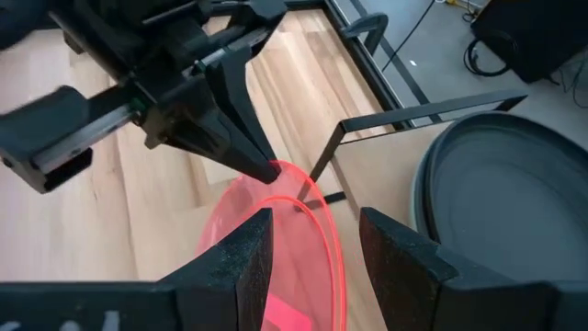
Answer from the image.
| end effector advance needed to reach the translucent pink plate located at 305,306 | 0.018 m. |
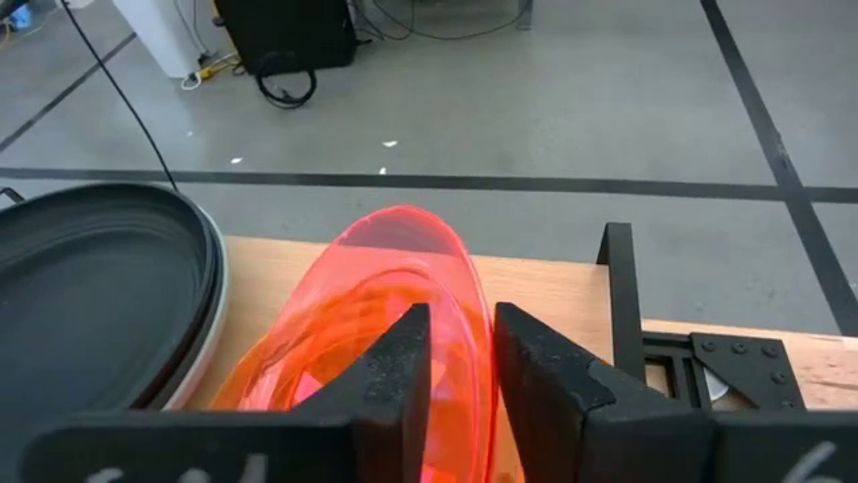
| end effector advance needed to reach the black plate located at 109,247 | 0.152 m. |
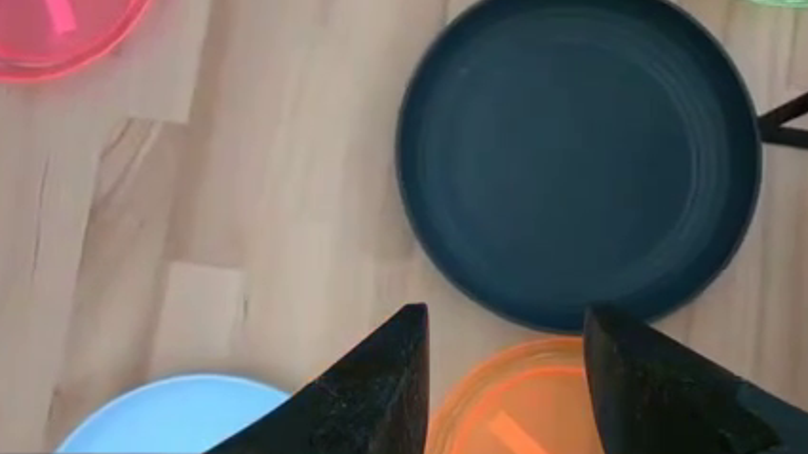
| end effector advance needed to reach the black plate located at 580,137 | 0.250 m. |
